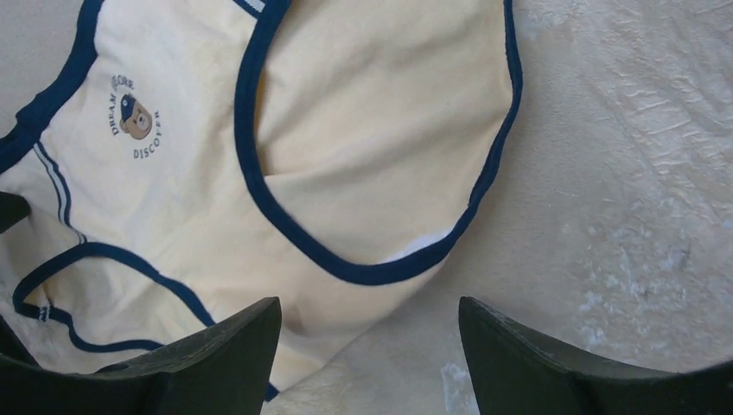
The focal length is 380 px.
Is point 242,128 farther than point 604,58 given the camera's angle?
Yes

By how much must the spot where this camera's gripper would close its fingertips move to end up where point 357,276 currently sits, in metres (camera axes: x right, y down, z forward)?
(-0.005, -0.007, 0.024)

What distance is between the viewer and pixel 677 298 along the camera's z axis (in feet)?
0.441

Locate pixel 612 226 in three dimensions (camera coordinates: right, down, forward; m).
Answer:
(0.087, 0.005, 0.136)

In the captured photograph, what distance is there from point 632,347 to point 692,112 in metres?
0.087

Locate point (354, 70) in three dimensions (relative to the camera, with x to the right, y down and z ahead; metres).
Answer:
(-0.007, -0.057, 0.151)

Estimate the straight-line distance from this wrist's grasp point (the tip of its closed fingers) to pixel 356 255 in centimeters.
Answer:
2.8

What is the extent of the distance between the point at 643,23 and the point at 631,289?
9.2 cm

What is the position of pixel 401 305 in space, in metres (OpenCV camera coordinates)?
(0.013, 0.041, 0.167)

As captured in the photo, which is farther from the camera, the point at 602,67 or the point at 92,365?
the point at 92,365

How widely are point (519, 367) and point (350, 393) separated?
0.121m

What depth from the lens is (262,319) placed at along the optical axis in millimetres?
121

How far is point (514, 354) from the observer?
0.090m

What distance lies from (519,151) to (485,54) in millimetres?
38

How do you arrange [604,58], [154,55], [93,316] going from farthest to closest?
[93,316] → [154,55] → [604,58]

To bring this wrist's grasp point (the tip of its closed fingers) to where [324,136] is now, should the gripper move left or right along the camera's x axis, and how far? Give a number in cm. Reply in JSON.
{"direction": "left", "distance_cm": 1.9}

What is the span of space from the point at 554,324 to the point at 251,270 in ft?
0.456

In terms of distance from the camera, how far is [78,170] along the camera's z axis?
0.677 feet

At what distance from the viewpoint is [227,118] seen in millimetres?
172

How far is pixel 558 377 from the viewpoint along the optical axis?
69 millimetres

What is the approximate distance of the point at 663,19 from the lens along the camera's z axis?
119 mm

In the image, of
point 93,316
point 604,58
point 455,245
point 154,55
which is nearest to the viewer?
point 604,58

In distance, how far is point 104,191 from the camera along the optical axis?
204mm

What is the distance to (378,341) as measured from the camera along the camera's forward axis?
0.572 ft

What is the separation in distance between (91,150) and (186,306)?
99 millimetres

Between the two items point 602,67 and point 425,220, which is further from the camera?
point 425,220

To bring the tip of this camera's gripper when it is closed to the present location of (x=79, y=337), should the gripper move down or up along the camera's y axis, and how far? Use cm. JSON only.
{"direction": "down", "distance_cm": 4.4}
